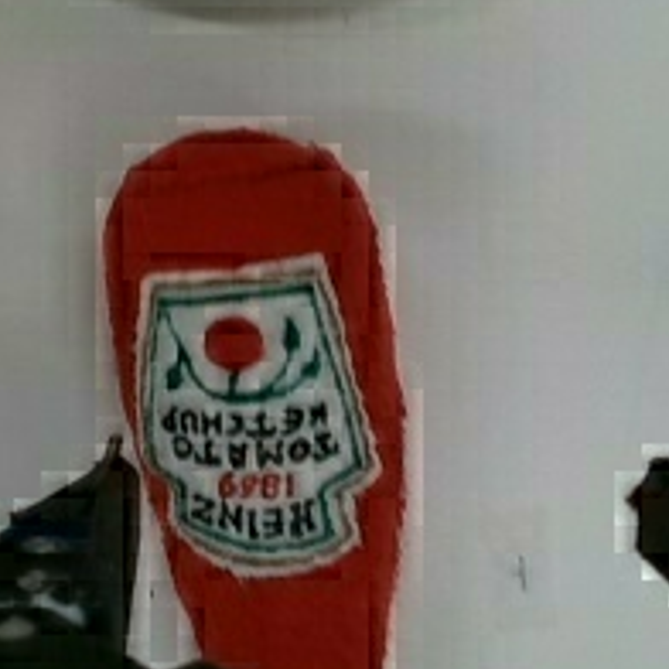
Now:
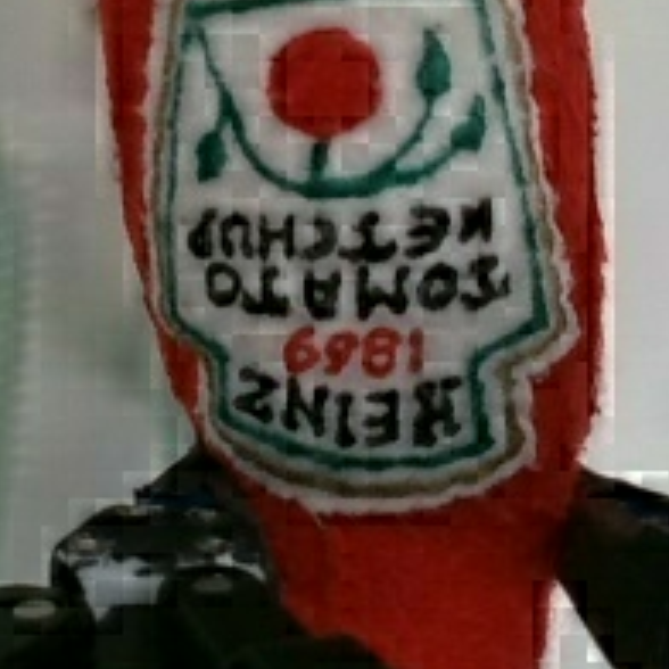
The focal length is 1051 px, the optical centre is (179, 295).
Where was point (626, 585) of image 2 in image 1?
on the gripper
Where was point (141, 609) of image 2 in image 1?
on the gripper
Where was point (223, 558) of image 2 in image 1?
on the gripper
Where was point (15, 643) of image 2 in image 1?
on the gripper
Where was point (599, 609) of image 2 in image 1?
on the gripper
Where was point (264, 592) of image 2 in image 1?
on the gripper
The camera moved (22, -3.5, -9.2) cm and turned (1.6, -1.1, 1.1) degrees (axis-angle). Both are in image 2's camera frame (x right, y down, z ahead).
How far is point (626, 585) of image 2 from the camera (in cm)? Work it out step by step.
In image 1: it moves with the camera, so can't triangulate
Depth ≈ 13.5 cm
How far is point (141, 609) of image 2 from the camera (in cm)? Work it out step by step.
In image 1: it moves with the camera, so can't triangulate
Depth ≈ 11.5 cm
